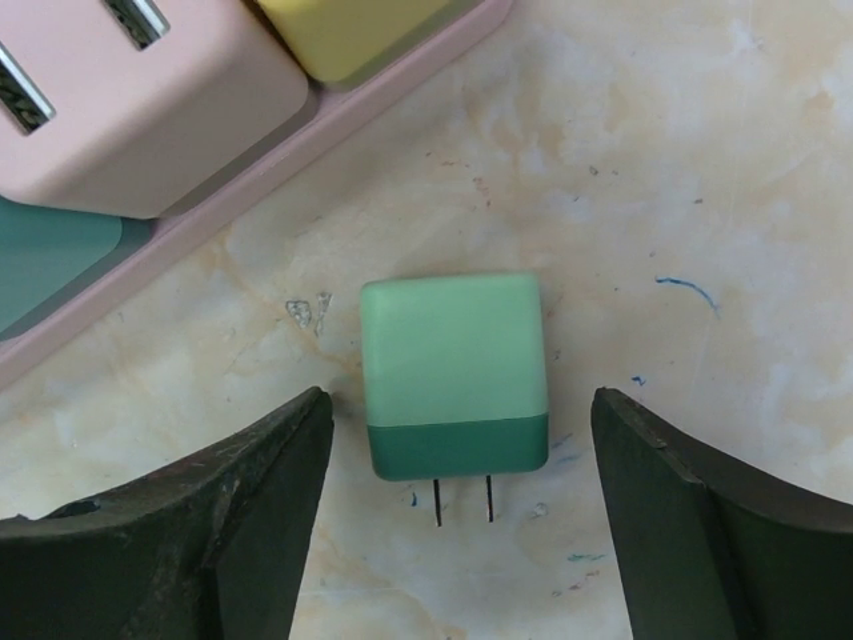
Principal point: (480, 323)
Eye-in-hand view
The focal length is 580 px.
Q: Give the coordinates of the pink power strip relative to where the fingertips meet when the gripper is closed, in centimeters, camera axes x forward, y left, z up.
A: (-1.1, 2.8, 7.2)
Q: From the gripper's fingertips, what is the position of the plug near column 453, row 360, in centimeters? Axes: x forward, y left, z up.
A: (-2.3, 0.2, 1.2)
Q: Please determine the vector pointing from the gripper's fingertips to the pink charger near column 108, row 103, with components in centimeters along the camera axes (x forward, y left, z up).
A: (-7.7, 4.3, 4.8)
